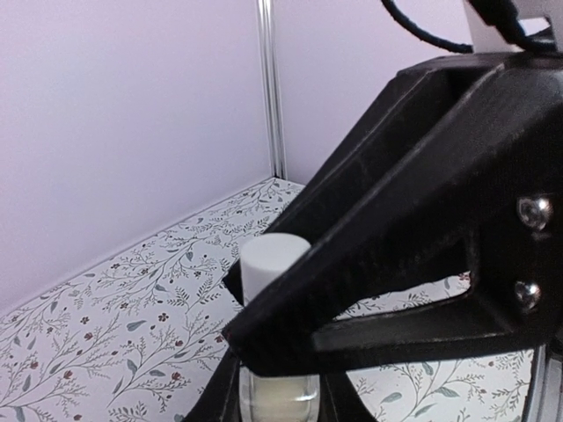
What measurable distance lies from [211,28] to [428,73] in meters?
0.70

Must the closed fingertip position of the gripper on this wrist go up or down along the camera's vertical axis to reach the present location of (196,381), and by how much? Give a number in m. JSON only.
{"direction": "down", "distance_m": 0.156}

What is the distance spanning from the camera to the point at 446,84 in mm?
68

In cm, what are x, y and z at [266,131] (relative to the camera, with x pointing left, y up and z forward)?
(3.6, 21.6, 83.9)

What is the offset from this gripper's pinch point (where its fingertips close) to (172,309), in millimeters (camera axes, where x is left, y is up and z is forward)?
(160, -104, 323)

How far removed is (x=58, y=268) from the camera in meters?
0.49

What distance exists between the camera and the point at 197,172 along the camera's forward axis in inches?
27.56

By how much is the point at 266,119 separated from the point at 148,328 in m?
0.64

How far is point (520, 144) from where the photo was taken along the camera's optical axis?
33 millimetres

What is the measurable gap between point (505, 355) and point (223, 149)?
0.72 meters

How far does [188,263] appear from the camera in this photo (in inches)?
20.54

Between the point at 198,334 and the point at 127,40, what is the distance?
550 millimetres

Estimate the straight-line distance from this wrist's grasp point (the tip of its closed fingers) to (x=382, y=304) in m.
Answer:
0.35

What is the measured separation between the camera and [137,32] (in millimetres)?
491

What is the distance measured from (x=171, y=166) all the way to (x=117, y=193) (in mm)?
141

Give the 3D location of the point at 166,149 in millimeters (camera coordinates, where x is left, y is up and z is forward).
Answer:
(247, 126, 624)

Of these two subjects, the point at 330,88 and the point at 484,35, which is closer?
the point at 484,35

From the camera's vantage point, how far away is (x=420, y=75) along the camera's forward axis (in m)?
0.07

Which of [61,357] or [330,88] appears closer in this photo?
[61,357]

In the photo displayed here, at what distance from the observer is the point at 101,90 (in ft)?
1.57

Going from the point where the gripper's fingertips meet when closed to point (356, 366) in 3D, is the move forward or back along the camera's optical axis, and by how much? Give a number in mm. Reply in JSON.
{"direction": "back", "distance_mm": 36}

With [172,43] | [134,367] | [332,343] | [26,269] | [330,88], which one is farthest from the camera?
[330,88]

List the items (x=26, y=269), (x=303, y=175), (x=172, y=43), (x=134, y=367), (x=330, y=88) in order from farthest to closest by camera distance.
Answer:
1. (x=303, y=175)
2. (x=330, y=88)
3. (x=172, y=43)
4. (x=26, y=269)
5. (x=134, y=367)

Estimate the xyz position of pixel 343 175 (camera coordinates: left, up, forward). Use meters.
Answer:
(-0.016, 0.008, 0.071)

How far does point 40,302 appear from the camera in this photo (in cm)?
41.9

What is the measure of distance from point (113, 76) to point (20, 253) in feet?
1.28

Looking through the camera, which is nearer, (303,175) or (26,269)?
(26,269)
